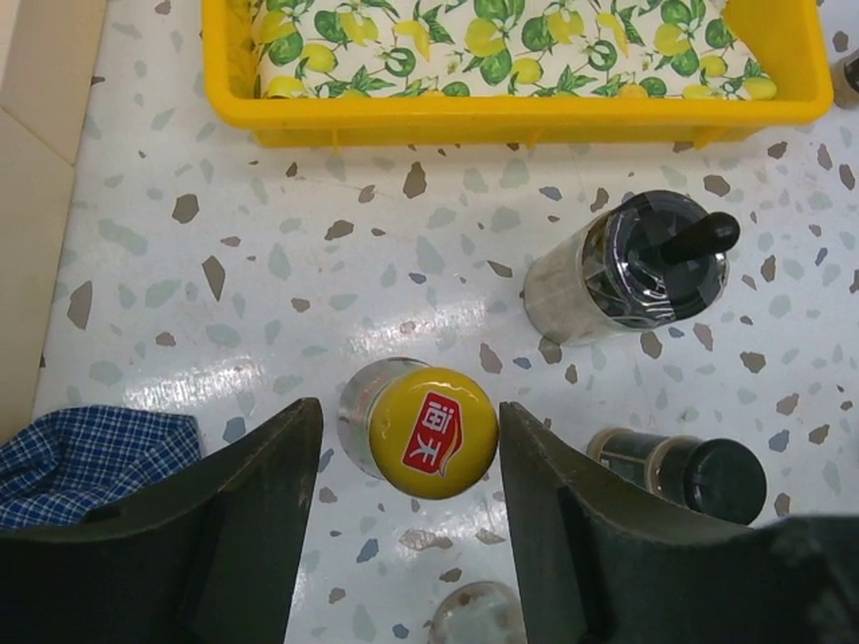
- Which is at a greater distance from the camera, the yellow tray or the yellow bottle cap?
= yellow tray
- What does the yellow bottle cap measure across? Measure in cm.
= 3.2
- From the yellow tray at (780, 30), how far is the yellow bottle cap at (434, 423)? Measure in cm.
= 38.5
